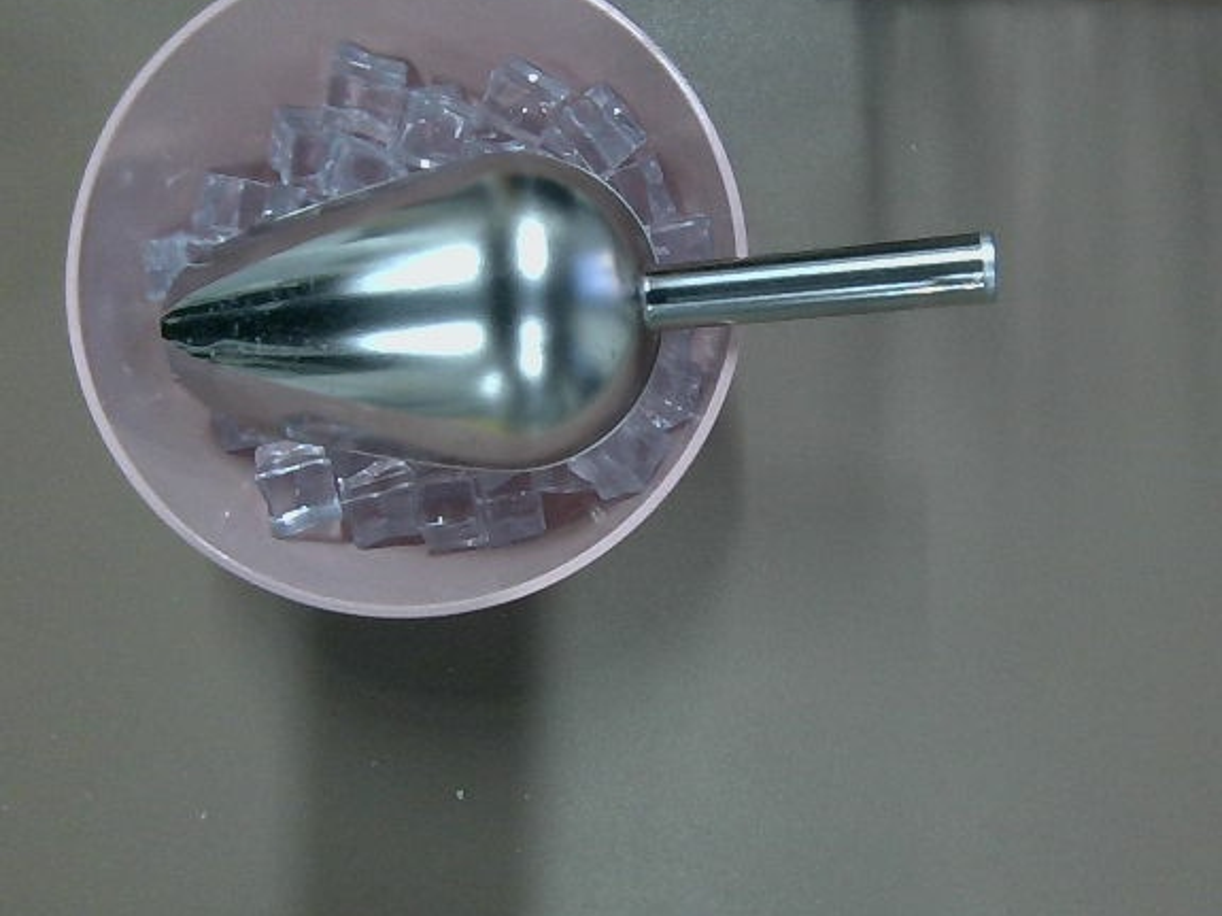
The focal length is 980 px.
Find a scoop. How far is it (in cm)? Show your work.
Pixel: (464, 315)
Edge pixels: (540, 157), (616, 423)
Span in pixels = sqrt((616 - 540)^2 + (423 - 157)^2) = 277 px
Physical span ≈ 7.8 cm
Depth = focal length * physical span / span in pixels = 980 * 7.8 / 277 = 27.6 cm
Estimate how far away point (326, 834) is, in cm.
37.4
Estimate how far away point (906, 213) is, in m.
0.384
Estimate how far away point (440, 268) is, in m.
0.274
